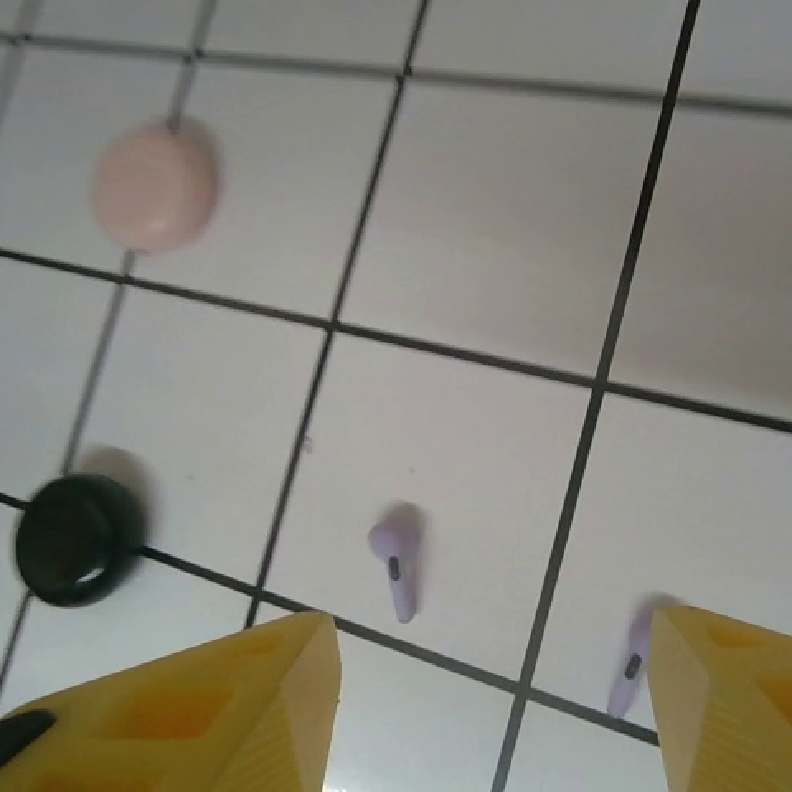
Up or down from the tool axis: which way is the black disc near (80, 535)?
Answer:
down
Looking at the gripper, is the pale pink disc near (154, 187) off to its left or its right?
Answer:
left
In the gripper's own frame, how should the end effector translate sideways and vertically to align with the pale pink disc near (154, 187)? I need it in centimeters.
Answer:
12.8 cm to the left, 3.5 cm up
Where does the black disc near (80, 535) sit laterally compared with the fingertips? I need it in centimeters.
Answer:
14.9 cm to the left
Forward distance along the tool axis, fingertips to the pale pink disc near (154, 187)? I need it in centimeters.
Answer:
19.2 cm
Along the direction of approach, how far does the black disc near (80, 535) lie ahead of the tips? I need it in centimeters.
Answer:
12.2 cm
